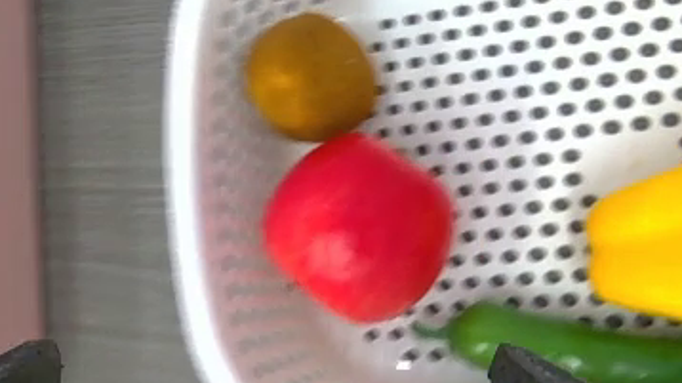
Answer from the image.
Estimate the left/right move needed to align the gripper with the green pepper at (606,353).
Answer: 13.1 cm right
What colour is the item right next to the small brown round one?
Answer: Red
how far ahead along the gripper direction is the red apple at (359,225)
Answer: 11.3 cm
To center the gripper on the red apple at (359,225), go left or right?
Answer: right
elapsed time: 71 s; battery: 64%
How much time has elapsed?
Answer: The elapsed time is 71 seconds.
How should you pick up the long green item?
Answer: Grip it gently across its narrow width so it doesn't roll or slip.
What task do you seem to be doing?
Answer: Picking or placing produce-like items in a basket
